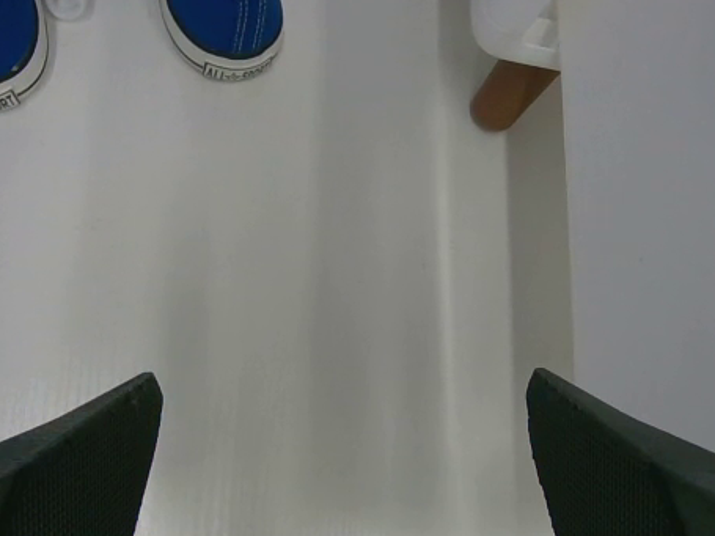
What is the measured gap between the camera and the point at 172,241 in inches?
13.12

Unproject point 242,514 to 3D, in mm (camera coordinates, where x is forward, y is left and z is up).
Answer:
(306, 59, -126)

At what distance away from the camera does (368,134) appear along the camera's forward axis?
384 mm

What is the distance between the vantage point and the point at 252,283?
0.339 meters

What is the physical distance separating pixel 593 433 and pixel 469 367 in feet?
0.845

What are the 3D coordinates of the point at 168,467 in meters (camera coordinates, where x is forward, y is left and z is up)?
(0.303, 0.095, -0.101)

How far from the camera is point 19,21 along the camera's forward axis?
11.91 inches

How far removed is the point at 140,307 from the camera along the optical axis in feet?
1.048

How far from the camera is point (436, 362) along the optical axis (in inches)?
14.07

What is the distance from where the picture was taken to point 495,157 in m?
0.405

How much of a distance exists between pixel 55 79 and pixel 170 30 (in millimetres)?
69

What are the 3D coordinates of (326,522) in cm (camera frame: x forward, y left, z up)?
(31.7, 1.7, -13.4)

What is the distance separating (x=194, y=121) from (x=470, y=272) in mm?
185

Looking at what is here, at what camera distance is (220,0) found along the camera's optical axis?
312mm

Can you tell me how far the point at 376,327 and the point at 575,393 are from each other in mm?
232

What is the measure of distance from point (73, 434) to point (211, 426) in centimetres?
22.1

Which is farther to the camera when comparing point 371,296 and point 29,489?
point 371,296

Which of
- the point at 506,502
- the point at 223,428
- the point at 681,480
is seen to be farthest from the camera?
the point at 506,502

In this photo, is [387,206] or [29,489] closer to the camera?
[29,489]

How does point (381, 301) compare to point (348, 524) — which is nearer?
point (348, 524)

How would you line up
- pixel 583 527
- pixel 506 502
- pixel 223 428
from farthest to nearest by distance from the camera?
pixel 506 502
pixel 223 428
pixel 583 527

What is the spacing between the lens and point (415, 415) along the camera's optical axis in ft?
1.133

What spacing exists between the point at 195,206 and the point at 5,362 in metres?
0.125
